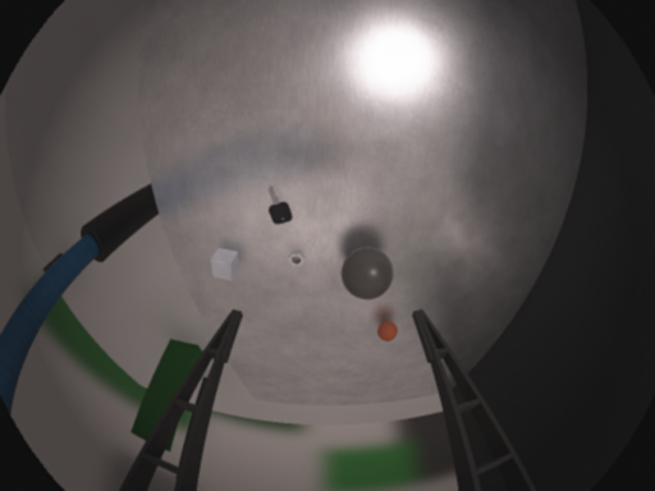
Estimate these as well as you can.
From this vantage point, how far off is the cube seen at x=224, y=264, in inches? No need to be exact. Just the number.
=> 11
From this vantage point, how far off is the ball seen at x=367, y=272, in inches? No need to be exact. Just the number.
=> 10
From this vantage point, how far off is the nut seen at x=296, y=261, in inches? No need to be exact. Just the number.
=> 12
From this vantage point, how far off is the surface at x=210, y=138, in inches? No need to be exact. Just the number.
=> 9
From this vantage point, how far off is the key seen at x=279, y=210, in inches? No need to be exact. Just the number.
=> 10
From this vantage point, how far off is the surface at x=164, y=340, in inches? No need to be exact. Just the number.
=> 73
